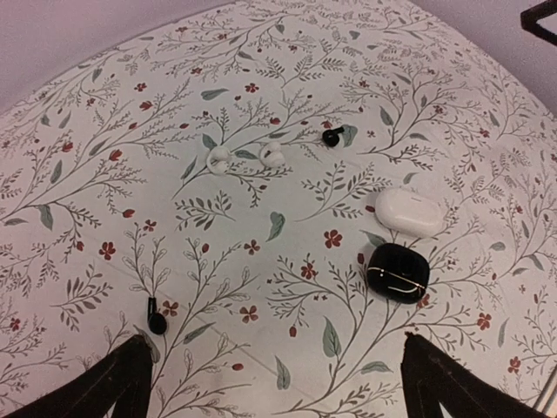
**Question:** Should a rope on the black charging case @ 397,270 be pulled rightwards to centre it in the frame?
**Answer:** No

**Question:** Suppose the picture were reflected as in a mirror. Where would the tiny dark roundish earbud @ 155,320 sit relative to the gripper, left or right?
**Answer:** Right

